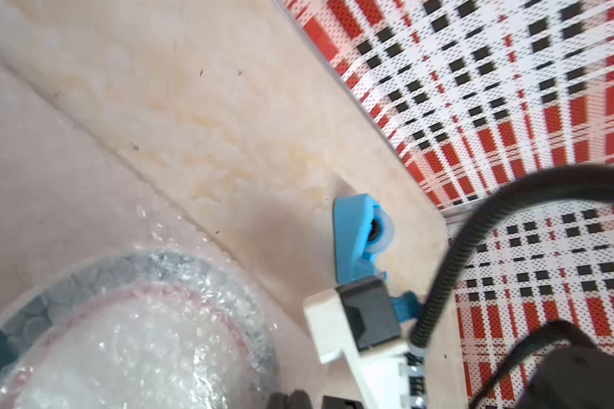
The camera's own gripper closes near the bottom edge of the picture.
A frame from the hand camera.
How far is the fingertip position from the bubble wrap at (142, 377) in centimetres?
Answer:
11.1 centimetres
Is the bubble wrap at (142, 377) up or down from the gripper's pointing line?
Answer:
down
